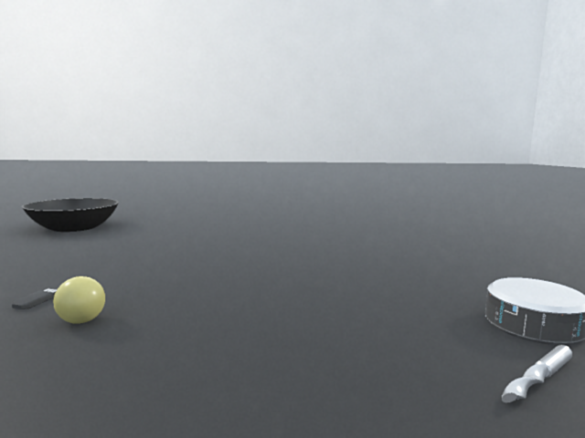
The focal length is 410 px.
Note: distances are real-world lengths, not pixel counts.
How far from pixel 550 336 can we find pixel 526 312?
1.03 inches

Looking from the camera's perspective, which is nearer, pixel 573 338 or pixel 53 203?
pixel 573 338

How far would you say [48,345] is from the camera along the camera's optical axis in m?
0.344

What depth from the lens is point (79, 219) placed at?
2.414 feet

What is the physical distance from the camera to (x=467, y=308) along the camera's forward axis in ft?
1.427

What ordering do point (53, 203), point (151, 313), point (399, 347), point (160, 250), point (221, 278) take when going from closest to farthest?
point (399, 347), point (151, 313), point (221, 278), point (160, 250), point (53, 203)

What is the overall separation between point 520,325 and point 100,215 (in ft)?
2.263

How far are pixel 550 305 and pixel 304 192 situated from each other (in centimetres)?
110.6

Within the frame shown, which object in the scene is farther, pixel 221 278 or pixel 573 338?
pixel 221 278

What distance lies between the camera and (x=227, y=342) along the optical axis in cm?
35.4

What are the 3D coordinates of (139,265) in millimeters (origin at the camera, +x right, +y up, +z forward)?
(-209, -64, 564)

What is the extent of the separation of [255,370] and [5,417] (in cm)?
15.9

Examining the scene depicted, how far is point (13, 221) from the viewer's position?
0.853 meters

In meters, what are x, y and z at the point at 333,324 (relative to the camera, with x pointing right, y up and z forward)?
(0.039, -0.100, 0.393)

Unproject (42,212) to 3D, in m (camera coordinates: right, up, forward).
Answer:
(-0.430, 0.012, 0.712)

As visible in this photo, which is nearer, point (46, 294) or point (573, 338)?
point (573, 338)

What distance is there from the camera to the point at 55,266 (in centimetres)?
55.4

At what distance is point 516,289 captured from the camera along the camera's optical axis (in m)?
0.393

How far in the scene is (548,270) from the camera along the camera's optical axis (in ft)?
1.882

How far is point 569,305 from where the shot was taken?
35.6 cm

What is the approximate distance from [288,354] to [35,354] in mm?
201

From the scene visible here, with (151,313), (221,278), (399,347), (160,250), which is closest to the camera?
(399,347)

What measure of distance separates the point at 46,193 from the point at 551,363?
1374mm
